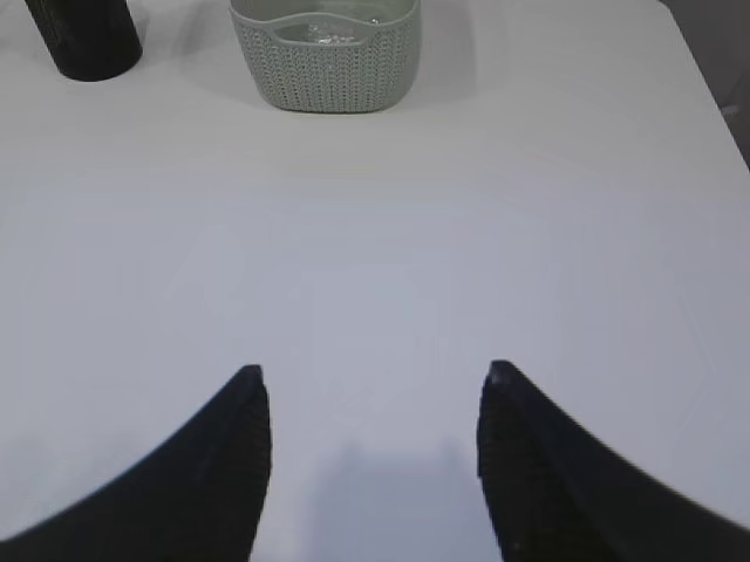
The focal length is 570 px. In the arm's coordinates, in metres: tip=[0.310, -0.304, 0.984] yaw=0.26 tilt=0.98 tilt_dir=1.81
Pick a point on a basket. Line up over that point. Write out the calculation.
Basket: pixel (319, 55)
Going straight down, the gripper lands at: (355, 524)
Gap right in the picture ≈ -0.030 m
Gap up in the picture ≈ 0.332 m
Picture right, in the arm's axes = (cos(yaw), sin(yaw)) = (cos(0.26), sin(0.26)) = (0.966, 0.257)
Picture up, in the arm's axes = (-sin(yaw), cos(yaw)) = (-0.257, 0.966)
Move = gap right × picture right + gap up × picture up = -0.030 × (0.966, 0.257) + 0.332 × (-0.257, 0.966) = (-0.114, 0.313) m
Goal = tip + move = (0.310, -0.304) + (-0.114, 0.313) = (0.196, 0.009) m
Length of the move = √((-0.114)² + 0.313²) = 0.333 m
Lined up before the move (within 0.02 m)? 0.333 ≥ 0.02, so no
